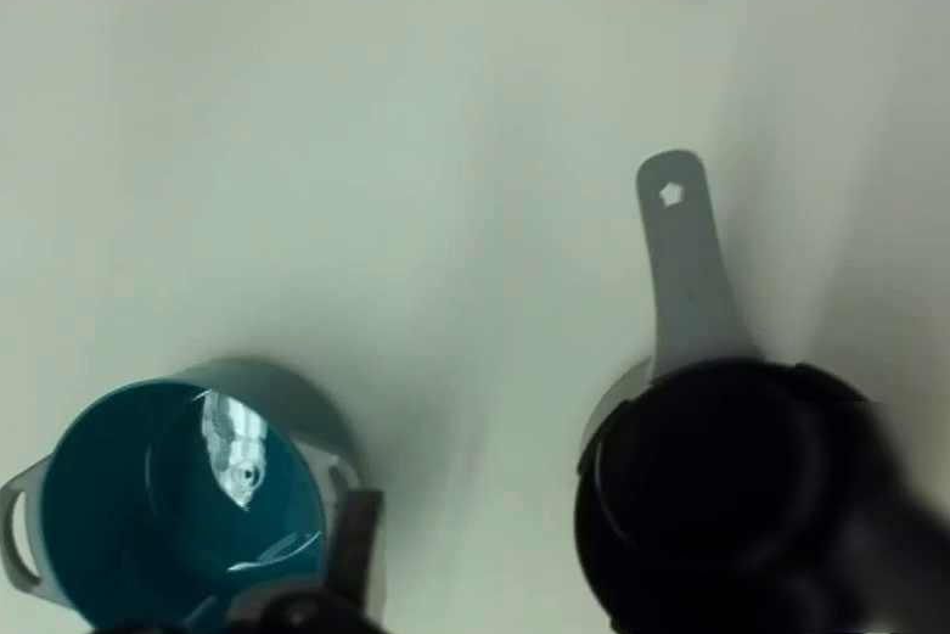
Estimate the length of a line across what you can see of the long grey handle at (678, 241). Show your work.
True size ≈ 7.2 cm
Endpoints: (660, 155), (704, 360)
Size in the image = √((704 − 660)² + (360 − 155)²) = 210 px
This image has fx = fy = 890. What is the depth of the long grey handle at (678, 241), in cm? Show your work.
Depth = focal length × true size / size in the image = 890 × 7.2 / 210 = 30.5 cm
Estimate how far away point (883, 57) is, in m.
0.352
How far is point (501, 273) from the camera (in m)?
0.387
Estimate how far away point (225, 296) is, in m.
0.405
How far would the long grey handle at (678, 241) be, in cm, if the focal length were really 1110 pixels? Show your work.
Depth = focal length × true size / size in the image = 1110 × 7.2 / 210 = 38.1 cm
